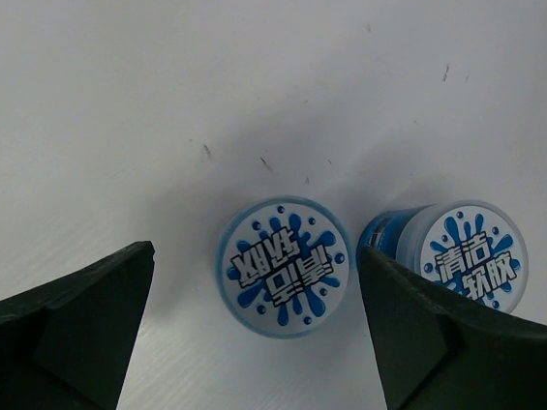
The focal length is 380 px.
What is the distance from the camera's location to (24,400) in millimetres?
73

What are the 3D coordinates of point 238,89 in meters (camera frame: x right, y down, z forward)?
(-0.022, -0.073, 0.242)

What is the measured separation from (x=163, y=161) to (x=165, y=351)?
0.371 feet

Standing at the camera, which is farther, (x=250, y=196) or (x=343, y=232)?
(x=250, y=196)

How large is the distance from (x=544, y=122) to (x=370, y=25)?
15.1cm

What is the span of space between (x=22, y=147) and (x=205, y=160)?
4.10 inches

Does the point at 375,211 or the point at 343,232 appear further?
the point at 375,211

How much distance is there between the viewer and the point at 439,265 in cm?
18.2

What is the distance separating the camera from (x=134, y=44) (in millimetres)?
233

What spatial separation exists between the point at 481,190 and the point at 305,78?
0.15 meters

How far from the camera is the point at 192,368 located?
0.728 ft

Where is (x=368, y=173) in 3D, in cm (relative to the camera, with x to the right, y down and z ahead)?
(6.3, -2.1, 25.4)

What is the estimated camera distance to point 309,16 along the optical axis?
256mm

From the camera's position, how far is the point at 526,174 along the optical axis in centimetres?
27.8

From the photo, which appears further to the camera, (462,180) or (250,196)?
(462,180)

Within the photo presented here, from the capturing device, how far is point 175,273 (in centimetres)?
22.5

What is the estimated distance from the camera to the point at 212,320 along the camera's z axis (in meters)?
0.23

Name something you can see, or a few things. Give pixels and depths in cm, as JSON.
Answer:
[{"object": "round blue-white tub", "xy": [285, 267], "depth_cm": 16.8}]
